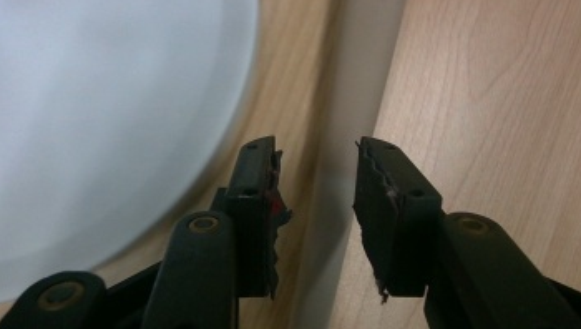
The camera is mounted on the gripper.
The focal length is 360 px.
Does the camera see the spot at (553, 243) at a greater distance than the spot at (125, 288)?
Yes.
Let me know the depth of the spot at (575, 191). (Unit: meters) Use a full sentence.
The scene depth at the spot at (575, 191) is 0.143 m.
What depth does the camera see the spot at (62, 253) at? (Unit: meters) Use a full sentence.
The depth of the spot at (62, 253) is 0.121 m.
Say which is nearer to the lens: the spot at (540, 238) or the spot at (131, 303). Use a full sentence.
Depth-wise, of the spot at (540, 238) and the spot at (131, 303), the nearer is the spot at (131, 303).
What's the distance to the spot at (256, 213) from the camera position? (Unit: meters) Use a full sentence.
The depth of the spot at (256, 213) is 0.074 m.
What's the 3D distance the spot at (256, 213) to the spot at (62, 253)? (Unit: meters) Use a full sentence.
The 3D distance between the spot at (256, 213) and the spot at (62, 253) comes to 0.087 m.
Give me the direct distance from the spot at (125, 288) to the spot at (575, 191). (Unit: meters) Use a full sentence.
Measured in 3D, the distance from the spot at (125, 288) to the spot at (575, 191) is 0.162 m.
